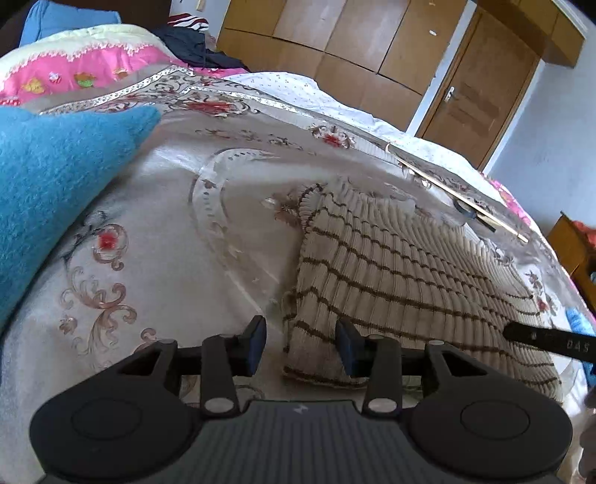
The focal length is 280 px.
how far away is the wardrobe seen at x=335, y=41 from the camera in this shot
(1) 90.9 cm
(2) 156.7 cm
Answer: 2
how far away is the wooden stick seen at x=458, y=197 from the camera in this shot
(1) 122.0 cm
(2) 59.5 cm
(3) 41.6 cm
(4) 85.2 cm
Answer: 2
how far away is the striped knit garment seen at x=391, y=268 from the camera in this shot
(1) 21.9 cm
(2) 14.8 cm
(3) 6.8 cm
(4) 10.0 cm
Answer: 1
how far away is the spot at pixel x=99, y=98 from the camera in this shot
(1) 64.7 cm
(2) 20.9 cm
(3) 36.7 cm
Answer: 3
how far away is the spot at pixel x=322, y=369 from the camera in this shot
(1) 25.3 cm
(2) 42.2 cm
(3) 15.1 cm
Answer: 3
